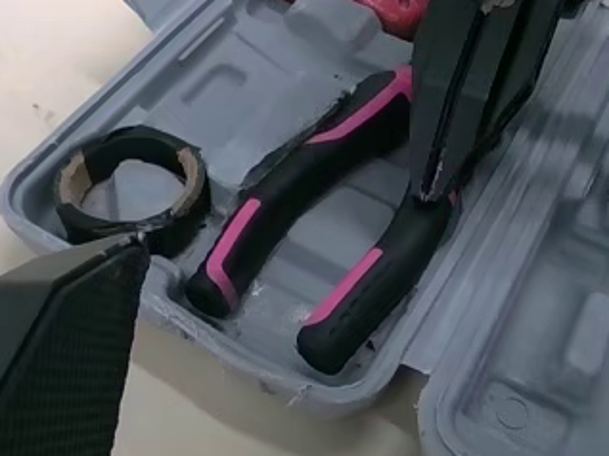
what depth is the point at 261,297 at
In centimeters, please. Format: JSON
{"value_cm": 19.7}
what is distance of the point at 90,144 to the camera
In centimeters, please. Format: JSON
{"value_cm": 22.2}
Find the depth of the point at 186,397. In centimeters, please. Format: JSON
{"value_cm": 18.7}
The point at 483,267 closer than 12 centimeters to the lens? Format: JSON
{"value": false}
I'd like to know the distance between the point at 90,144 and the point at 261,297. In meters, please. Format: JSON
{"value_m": 0.072}
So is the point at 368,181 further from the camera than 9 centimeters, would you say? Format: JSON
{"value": true}
